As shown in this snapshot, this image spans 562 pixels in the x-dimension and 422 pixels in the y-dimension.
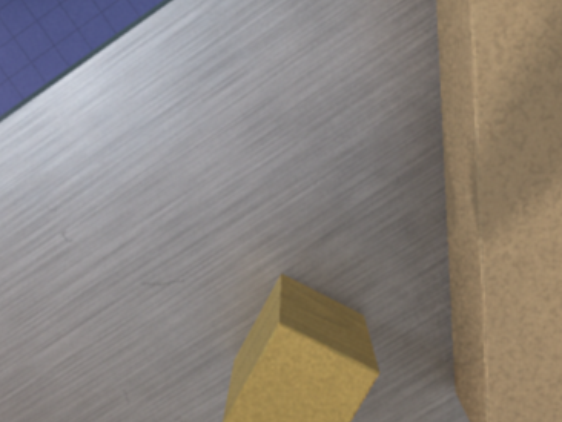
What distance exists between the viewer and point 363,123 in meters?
0.239

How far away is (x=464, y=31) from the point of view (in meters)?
0.197

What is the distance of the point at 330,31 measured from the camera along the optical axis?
9.19 inches

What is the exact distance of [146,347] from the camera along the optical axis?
25.4 centimetres

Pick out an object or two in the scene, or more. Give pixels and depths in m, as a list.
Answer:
- block (300, 375): 0.205 m

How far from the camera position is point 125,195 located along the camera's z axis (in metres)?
0.244

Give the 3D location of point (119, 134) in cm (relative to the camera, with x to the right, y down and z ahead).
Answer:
(-5.0, -2.4, 24.0)

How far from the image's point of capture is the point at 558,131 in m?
0.194

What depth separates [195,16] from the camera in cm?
23.3

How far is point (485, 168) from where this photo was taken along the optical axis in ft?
0.642

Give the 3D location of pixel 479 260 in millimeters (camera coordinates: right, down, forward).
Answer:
(52, 13, 201)
